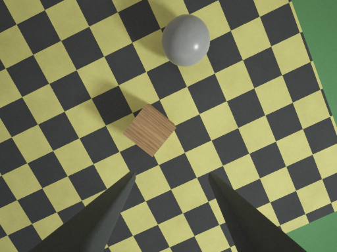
What is the depth value of the cube at (149, 129)? Tell me briefly.
Roughly 0.260 metres.
What is the depth value of the ball at (186, 40)? Tell me briefly.
Roughly 0.234 metres.
What is the depth value of the surface at (278, 72)? Tell me briefly.
Roughly 0.306 metres.
What is the depth value of the surface at (42, 75)? Tell me briefly.
Roughly 0.299 metres.
What is the depth value of the surface at (331, 69)? Tell me briefly.
Roughly 0.964 metres.
